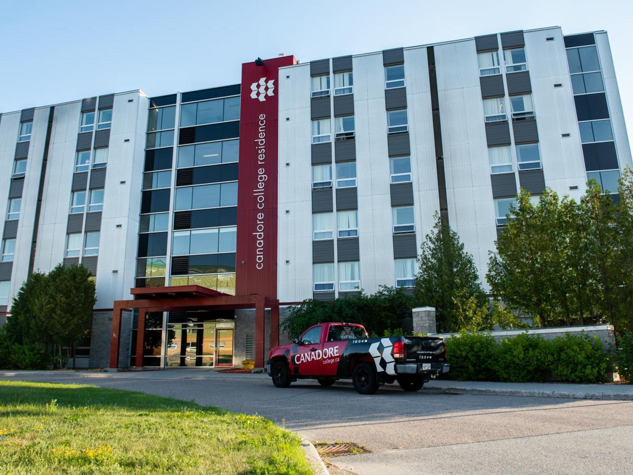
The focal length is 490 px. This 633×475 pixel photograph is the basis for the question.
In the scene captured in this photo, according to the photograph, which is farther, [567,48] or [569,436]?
[567,48]

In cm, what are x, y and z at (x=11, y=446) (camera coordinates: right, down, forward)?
(-319, 219, 507)

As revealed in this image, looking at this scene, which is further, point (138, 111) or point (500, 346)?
point (138, 111)

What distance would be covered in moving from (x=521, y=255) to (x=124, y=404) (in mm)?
13233

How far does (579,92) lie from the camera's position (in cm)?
2734

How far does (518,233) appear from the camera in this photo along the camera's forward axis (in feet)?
56.4

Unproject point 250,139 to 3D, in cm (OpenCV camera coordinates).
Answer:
(-422, -621, 3100)

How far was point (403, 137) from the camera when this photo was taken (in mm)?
28425

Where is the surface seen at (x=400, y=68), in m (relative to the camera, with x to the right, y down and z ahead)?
(5.12, -10.36, 29.96)

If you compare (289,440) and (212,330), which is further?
(212,330)

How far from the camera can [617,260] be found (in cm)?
1470

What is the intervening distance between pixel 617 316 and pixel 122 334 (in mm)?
25290

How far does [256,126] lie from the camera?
31142mm

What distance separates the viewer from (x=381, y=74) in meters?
30.0

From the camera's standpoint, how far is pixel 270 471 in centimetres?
439

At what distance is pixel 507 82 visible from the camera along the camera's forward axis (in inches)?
1107

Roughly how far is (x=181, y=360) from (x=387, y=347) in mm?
20585

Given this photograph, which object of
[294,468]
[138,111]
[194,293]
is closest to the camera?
[294,468]

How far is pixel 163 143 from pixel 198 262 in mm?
9076

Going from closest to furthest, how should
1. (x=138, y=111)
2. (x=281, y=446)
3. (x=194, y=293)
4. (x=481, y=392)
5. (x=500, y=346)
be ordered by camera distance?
1. (x=281, y=446)
2. (x=481, y=392)
3. (x=500, y=346)
4. (x=194, y=293)
5. (x=138, y=111)

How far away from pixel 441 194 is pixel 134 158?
2001 cm

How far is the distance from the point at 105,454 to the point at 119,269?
2744 centimetres

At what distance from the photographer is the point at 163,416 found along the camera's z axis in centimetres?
763
